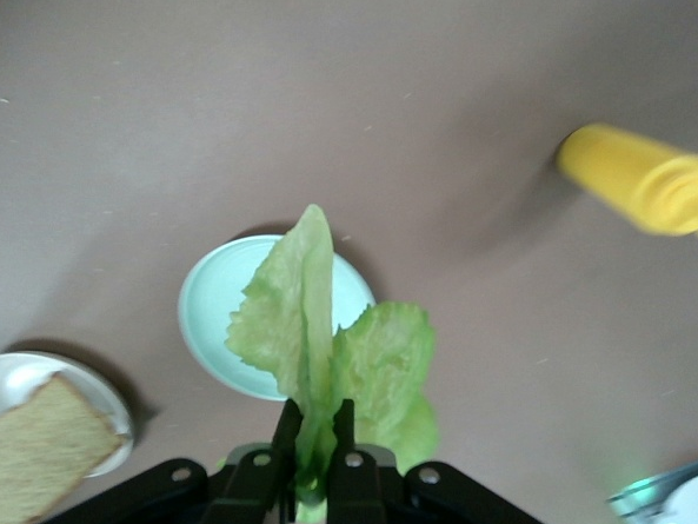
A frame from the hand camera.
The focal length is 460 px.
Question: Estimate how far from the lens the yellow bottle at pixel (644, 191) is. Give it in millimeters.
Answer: Approximately 273mm.

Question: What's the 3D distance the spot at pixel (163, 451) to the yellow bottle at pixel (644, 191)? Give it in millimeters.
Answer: It's about 604mm.

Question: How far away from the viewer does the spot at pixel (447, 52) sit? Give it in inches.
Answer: Approximately 14.5in.

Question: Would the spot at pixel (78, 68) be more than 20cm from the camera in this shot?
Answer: yes

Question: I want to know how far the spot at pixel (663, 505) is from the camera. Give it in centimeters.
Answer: 58.2cm or so.

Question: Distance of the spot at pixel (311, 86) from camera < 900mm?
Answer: yes

